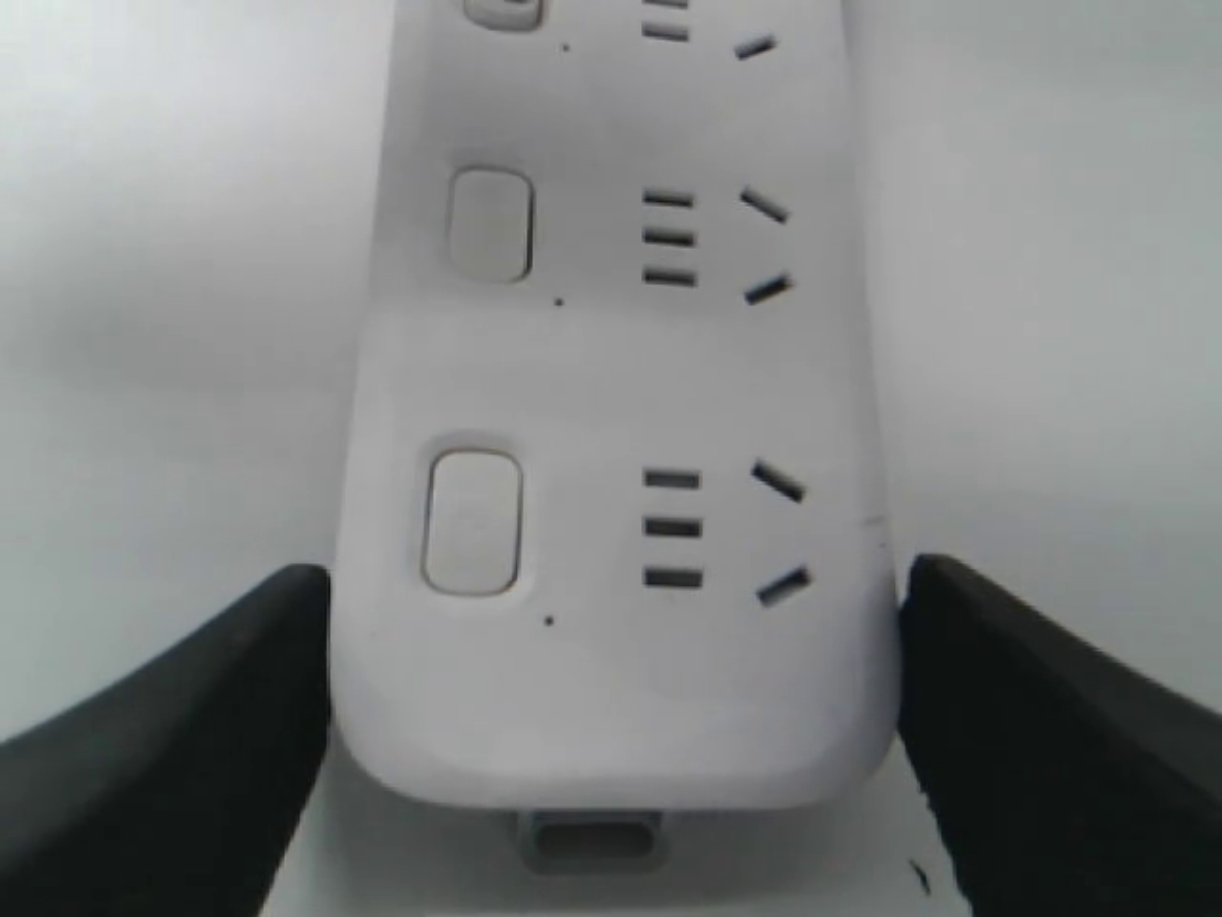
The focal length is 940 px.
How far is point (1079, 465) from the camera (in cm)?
16.5
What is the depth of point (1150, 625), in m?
0.16
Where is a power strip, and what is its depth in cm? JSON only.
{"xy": [617, 587], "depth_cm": 11.6}
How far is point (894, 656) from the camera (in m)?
0.12
